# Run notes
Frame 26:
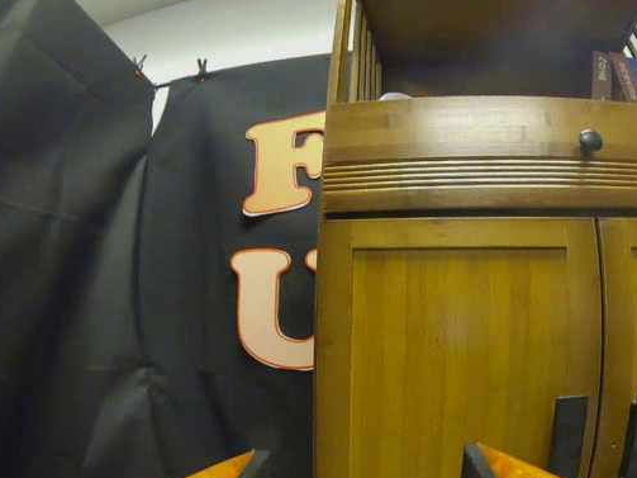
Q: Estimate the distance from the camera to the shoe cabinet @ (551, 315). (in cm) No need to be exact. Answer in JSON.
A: {"answer_cm": 33}
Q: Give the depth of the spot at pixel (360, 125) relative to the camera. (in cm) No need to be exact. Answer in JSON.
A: {"answer_cm": 44}
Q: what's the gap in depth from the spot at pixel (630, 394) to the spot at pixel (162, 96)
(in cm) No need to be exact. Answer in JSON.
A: {"answer_cm": 97}
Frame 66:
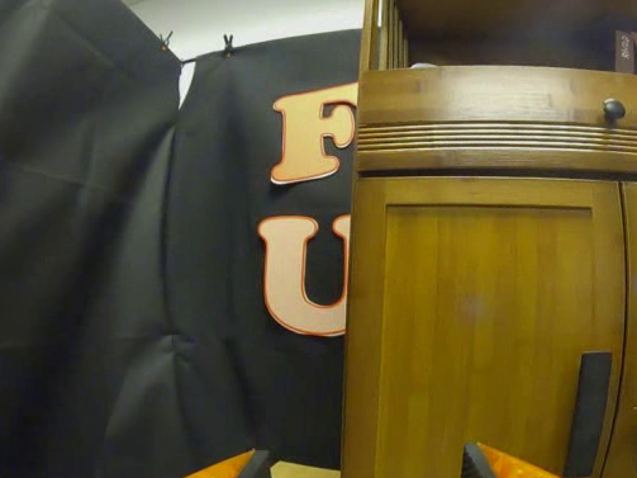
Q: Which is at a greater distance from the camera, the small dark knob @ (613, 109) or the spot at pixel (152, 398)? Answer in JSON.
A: {"answer": "spot at pixel (152, 398)"}
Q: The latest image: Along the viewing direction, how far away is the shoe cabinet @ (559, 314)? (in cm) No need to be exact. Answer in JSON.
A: {"answer_cm": 33}
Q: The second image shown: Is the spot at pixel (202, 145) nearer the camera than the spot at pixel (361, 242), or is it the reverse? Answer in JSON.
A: {"answer": "spot at pixel (361, 242)"}
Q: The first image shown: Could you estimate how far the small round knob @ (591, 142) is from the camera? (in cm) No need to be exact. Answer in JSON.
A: {"answer_cm": 33}
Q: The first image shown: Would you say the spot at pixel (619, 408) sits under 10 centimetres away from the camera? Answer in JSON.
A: {"answer": false}
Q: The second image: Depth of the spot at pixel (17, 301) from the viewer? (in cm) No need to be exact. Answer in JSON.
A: {"answer_cm": 59}
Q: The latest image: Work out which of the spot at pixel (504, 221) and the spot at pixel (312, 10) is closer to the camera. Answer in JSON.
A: {"answer": "spot at pixel (504, 221)"}
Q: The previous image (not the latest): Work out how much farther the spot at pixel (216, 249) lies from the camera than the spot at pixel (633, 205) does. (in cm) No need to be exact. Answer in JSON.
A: {"answer_cm": 70}
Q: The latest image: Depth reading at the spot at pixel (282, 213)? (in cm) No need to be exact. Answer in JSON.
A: {"answer_cm": 99}
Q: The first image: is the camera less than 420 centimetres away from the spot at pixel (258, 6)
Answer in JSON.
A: {"answer": true}
